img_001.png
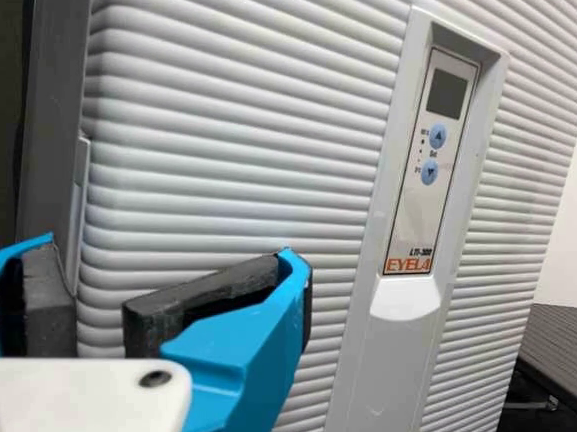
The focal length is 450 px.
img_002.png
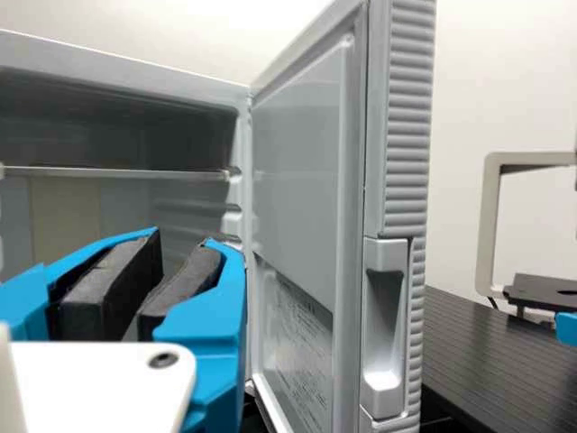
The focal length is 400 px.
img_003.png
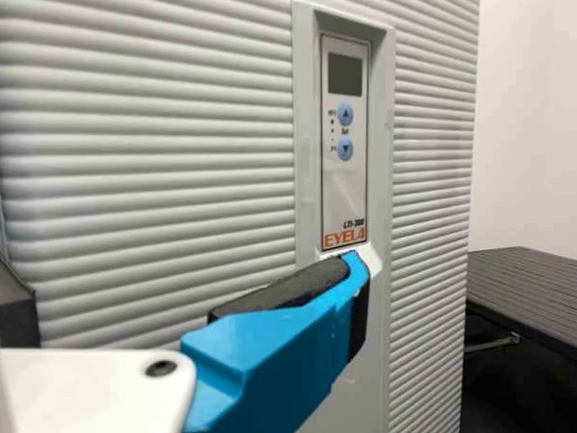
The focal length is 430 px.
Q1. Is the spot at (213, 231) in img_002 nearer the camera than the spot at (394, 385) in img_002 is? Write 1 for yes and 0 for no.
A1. 0

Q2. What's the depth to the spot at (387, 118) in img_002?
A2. 21.8 cm

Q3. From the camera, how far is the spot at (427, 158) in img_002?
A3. 22.9 cm

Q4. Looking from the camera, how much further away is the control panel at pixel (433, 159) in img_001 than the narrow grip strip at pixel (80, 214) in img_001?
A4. 7.4 cm

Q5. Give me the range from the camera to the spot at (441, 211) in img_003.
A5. 30.9 cm

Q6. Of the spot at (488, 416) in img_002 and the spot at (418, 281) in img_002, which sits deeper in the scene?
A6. the spot at (488, 416) in img_002

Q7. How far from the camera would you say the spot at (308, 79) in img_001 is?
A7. 18.0 cm

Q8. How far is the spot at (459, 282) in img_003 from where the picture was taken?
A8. 33.9 cm

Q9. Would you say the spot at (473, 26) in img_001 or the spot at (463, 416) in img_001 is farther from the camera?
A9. the spot at (463, 416) in img_001

